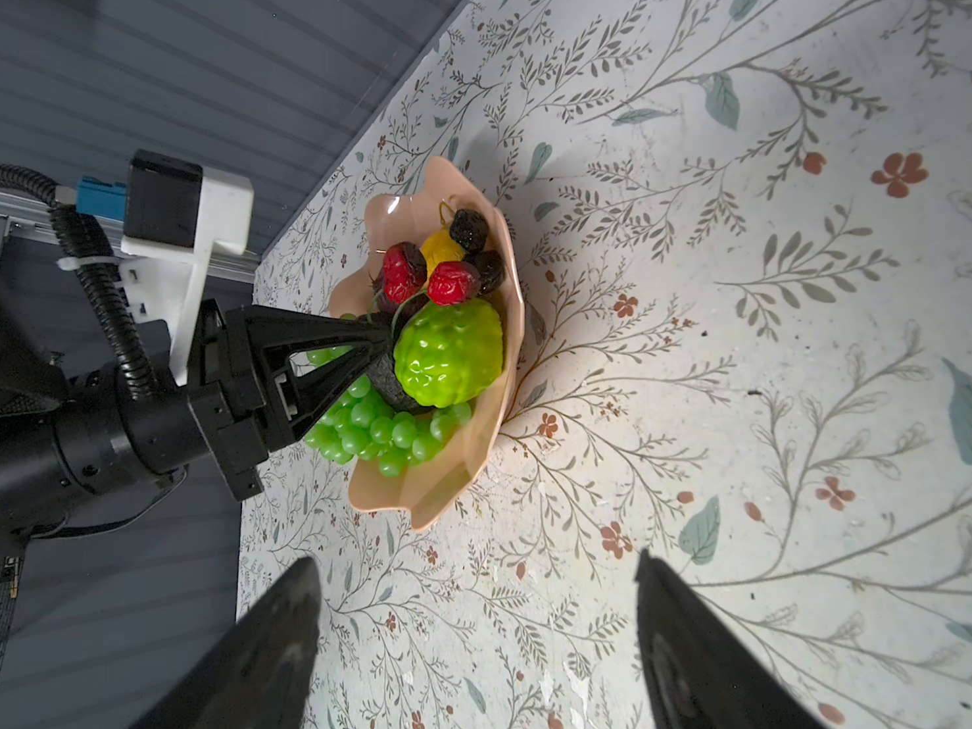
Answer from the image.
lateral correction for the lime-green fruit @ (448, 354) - Left
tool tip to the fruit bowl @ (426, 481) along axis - 18.3 centimetres
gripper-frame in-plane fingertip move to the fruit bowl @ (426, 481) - 3.7 centimetres left; 15.2 centimetres down
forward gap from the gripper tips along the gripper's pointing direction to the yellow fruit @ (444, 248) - 24.2 centimetres
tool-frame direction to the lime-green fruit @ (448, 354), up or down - Down
